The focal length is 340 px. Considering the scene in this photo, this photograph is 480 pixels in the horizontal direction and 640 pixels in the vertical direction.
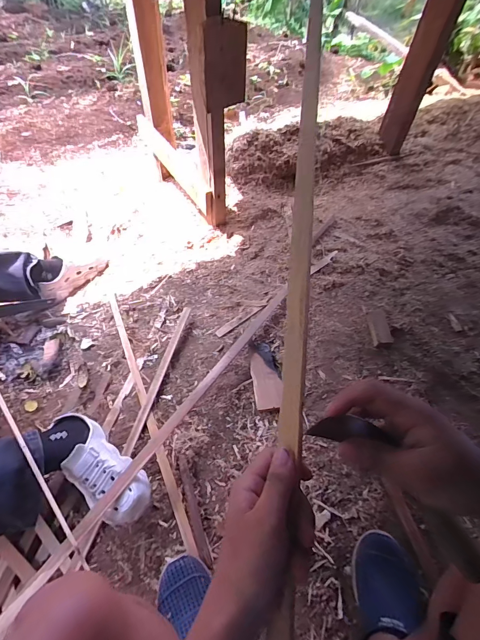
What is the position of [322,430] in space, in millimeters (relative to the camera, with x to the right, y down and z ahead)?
(62, 84, 259)

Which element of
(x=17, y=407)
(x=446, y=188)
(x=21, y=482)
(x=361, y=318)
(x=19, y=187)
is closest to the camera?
(x=21, y=482)

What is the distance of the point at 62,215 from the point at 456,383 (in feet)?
6.004

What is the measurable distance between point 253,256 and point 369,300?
396 mm

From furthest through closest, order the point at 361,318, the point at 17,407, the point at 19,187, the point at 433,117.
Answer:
the point at 19,187 → the point at 433,117 → the point at 361,318 → the point at 17,407

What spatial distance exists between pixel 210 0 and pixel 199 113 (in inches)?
9.49

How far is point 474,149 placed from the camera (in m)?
1.432

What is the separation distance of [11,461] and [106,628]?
0.429 metres

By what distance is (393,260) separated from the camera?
3.708ft

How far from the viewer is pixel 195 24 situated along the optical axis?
2.547 ft

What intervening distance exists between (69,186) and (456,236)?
1964 mm

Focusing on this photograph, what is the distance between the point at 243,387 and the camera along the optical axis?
2.868ft

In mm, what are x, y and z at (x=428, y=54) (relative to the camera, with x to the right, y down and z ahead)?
(627, -884, 1143)

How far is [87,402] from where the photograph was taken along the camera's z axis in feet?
2.777

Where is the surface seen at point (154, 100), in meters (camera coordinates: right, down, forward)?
(-0.322, -0.829, 1.296)

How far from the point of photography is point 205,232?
123.1cm

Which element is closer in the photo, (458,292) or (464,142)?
(458,292)

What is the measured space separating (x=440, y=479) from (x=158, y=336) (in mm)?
818

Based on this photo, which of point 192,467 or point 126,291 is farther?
point 126,291

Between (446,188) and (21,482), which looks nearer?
(21,482)

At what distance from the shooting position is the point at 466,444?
25.0 centimetres

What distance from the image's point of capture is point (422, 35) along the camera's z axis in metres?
1.151

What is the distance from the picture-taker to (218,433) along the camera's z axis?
0.803 meters
